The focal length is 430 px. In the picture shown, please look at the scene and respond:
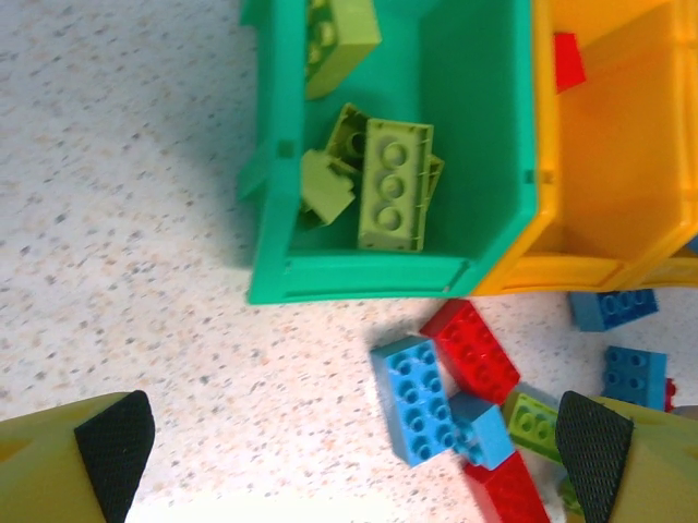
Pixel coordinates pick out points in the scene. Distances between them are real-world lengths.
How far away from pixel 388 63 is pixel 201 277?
163 millimetres

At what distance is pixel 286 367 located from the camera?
0.728 feet

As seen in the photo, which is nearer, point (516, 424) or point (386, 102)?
point (386, 102)

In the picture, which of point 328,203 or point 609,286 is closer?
point 328,203

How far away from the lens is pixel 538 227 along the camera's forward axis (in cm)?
19.8

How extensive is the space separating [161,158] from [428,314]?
0.555 ft

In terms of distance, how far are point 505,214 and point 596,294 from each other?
13.9 cm

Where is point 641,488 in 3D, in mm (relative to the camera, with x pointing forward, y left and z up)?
(68, -47, -37)

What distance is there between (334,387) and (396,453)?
55 millimetres

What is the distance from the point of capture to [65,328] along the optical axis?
183 mm

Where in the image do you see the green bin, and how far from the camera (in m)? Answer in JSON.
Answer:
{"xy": [273, 174], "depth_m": 0.143}

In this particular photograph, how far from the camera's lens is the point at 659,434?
70 millimetres

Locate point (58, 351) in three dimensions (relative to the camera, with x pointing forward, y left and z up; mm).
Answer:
(181, 125, -39)

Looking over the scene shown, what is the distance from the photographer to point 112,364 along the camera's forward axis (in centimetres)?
18.9

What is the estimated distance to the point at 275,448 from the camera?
218mm

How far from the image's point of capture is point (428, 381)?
0.759ft

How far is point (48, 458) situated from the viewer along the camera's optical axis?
0.064 m

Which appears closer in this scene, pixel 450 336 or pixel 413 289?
pixel 413 289
